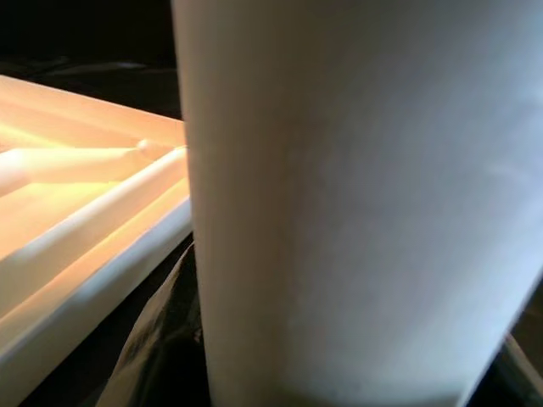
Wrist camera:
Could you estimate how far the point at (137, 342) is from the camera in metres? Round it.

0.06 m

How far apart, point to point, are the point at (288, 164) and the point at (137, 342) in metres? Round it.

0.04 m

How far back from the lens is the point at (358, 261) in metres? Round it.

0.05 m

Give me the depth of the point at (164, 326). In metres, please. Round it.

0.06 m

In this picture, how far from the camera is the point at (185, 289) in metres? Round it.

0.07 m

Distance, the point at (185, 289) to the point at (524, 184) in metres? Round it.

0.06 m

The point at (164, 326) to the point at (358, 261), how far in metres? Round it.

0.04 m

